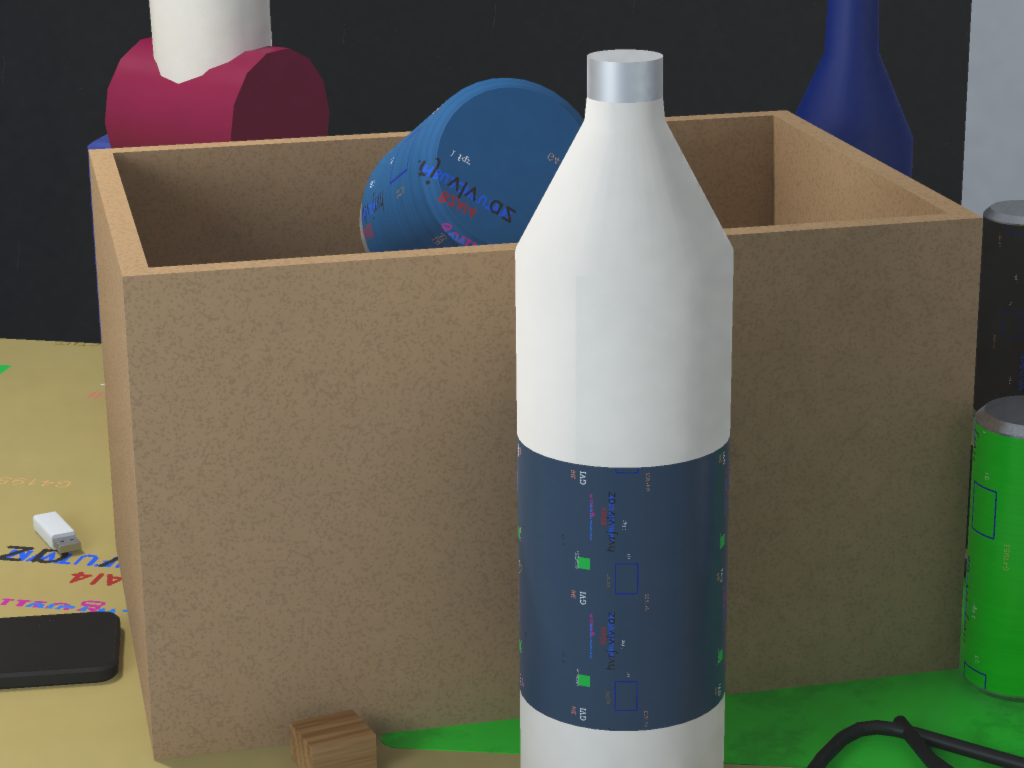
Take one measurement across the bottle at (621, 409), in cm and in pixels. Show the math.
Actual span ≈ 8.6 cm
Endpoints: (517, 409), (730, 409)
Apparent span = 730 - 517 = 213 px
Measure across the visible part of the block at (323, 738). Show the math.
Actual span ≈ 3.7 cm
Endpoints: (291, 738), (375, 738)
Apparent span = 375 - 291 = 84 px
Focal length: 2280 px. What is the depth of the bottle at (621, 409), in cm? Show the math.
Depth = focal length * actual span / apparent span = 2280 * 8.6 / 213 = 92.1 cm
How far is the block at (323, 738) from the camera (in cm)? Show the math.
Depth = focal length * actual span / apparent span = 2280 * 3.7 / 84 = 100.4 cm
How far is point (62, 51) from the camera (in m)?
3.535
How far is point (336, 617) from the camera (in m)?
1.004
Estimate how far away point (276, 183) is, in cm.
119.4
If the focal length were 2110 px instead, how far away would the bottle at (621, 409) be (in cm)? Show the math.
Depth = focal length * actual span / apparent span = 2110 * 8.6 / 213 = 85.2 cm
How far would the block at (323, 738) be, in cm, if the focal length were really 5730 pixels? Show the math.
Depth = focal length * actual span / apparent span = 5730 * 3.7 / 84 = 252.4 cm
